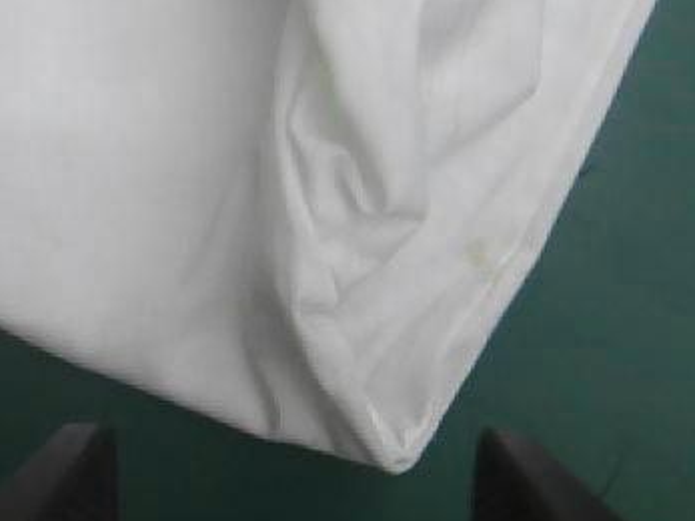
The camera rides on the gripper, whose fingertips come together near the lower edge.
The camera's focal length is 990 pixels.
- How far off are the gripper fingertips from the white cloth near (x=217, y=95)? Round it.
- 4 inches
